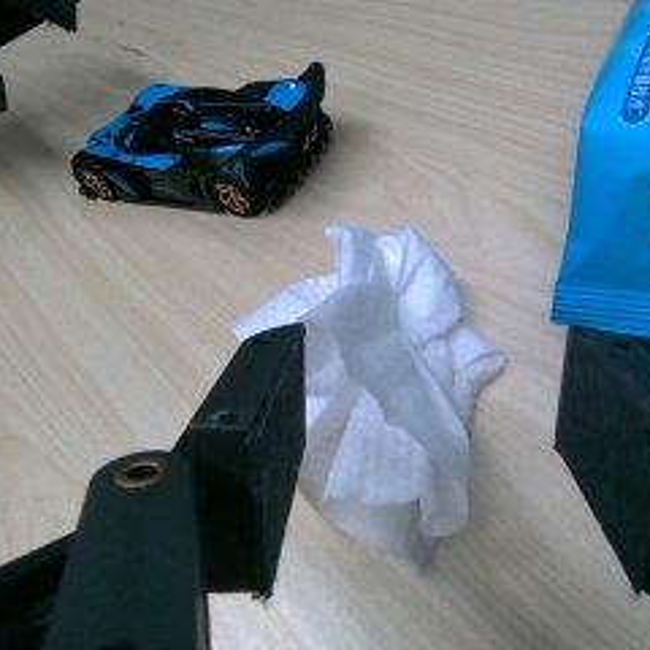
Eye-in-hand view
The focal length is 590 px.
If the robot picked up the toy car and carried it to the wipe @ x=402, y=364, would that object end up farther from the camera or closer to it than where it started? Closer
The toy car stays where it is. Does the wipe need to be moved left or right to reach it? Left
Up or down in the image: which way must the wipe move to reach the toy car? Up
